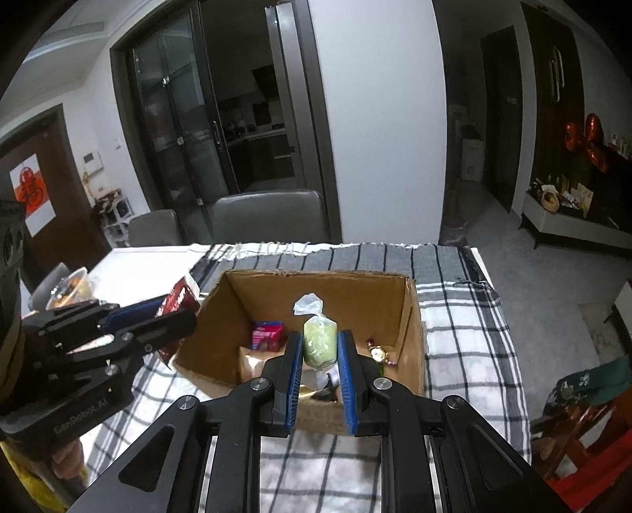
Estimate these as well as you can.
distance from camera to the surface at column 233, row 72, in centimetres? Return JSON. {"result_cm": 247.5}
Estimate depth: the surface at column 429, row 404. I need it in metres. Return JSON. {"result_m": 0.069}
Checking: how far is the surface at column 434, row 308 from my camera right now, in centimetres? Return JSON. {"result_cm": 39.7}
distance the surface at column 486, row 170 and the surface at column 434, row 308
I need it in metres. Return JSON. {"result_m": 3.182}
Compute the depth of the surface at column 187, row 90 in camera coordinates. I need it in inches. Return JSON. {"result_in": 42.6}
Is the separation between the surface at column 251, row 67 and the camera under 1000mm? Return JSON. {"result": false}
